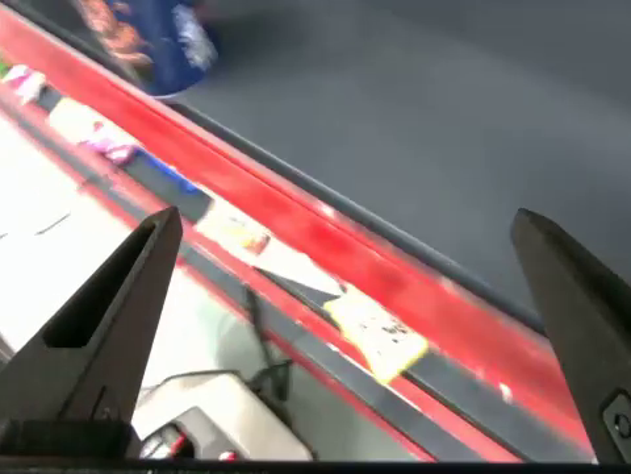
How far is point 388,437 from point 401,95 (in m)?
0.923

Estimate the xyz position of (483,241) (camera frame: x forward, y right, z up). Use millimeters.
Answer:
(203, 79, -2)

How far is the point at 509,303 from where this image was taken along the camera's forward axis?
0.190m

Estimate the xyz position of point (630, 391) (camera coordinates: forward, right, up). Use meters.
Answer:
(0.074, 0.054, -0.027)

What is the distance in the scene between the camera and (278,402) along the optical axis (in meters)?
1.030

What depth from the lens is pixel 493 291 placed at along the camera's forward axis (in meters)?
0.192

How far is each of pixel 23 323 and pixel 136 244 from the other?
1.404 metres

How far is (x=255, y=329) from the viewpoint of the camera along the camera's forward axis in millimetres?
1022

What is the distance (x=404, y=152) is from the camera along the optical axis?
0.231 m

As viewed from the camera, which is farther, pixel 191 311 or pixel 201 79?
pixel 191 311

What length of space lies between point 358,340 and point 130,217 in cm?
87.3

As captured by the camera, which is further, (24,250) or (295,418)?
(24,250)

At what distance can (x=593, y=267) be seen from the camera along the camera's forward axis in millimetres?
92

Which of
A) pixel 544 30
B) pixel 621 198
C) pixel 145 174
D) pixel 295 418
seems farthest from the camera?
pixel 295 418

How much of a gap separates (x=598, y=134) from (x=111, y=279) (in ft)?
0.791

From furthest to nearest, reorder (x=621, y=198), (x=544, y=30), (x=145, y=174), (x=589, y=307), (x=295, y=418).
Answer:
(x=295, y=418), (x=145, y=174), (x=544, y=30), (x=621, y=198), (x=589, y=307)

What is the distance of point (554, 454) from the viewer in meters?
0.518

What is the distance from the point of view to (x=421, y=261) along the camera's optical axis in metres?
0.206

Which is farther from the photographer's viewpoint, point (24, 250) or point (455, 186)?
point (24, 250)

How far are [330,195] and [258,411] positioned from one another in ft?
2.517

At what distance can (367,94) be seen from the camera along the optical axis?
253mm

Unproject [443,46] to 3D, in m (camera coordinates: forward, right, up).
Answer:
(0.263, 0.078, 0.116)

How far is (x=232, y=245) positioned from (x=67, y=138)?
0.425 metres
